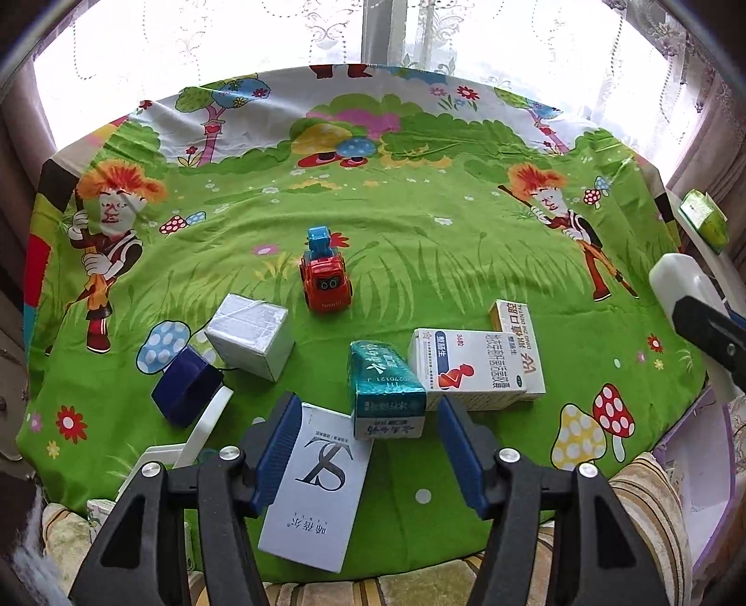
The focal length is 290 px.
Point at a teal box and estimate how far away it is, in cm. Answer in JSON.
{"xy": [385, 387], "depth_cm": 11.9}
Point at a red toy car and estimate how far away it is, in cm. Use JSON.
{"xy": [324, 280], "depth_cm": 19.5}
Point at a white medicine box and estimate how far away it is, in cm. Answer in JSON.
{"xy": [471, 368], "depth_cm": 15.2}
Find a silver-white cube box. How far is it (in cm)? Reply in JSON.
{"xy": [250, 336], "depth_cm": 15.5}
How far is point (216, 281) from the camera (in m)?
0.226
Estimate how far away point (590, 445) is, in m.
0.160
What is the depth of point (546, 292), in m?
0.240
